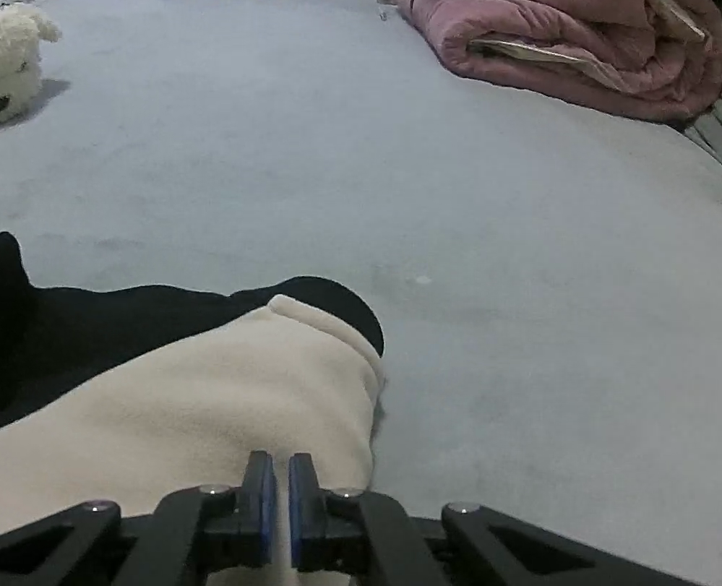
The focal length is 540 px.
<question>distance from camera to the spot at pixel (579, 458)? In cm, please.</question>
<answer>Around 22.4 cm</answer>
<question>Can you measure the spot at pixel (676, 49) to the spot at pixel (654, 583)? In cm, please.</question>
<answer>Around 94.5 cm</answer>
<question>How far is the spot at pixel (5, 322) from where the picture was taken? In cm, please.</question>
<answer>Around 17.6 cm</answer>
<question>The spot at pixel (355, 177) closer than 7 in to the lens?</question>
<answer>No</answer>
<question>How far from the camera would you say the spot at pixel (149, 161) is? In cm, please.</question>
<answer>Around 37.7 cm</answer>
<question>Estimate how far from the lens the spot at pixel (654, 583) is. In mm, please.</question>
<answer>Around 59 mm</answer>
